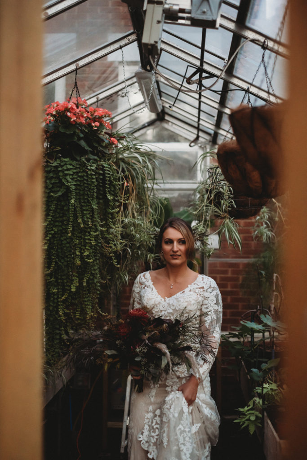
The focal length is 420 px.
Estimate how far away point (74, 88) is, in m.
2.918
